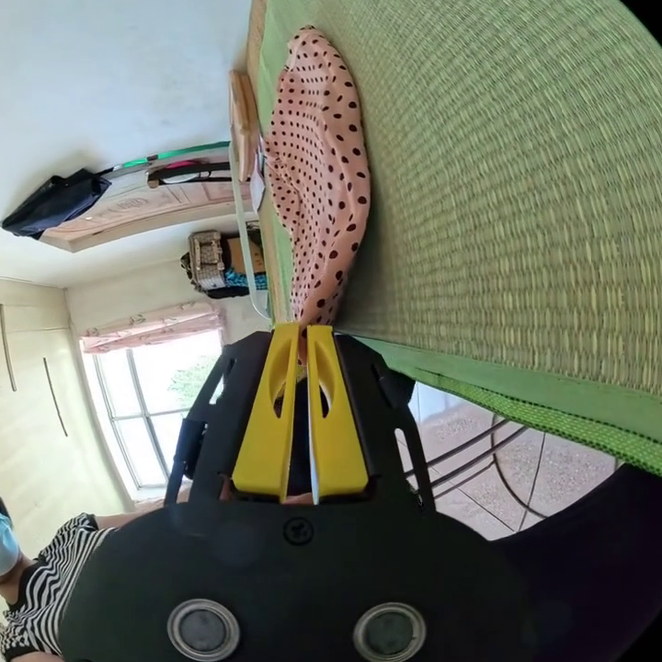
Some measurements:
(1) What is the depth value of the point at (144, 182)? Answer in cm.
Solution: 118.3
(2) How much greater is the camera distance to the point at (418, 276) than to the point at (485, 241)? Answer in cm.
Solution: 5.8
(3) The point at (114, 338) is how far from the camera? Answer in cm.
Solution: 253.6
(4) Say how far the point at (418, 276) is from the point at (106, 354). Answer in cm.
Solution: 397.2
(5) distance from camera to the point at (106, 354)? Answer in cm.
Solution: 263.5
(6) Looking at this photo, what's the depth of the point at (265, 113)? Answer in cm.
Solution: 55.8
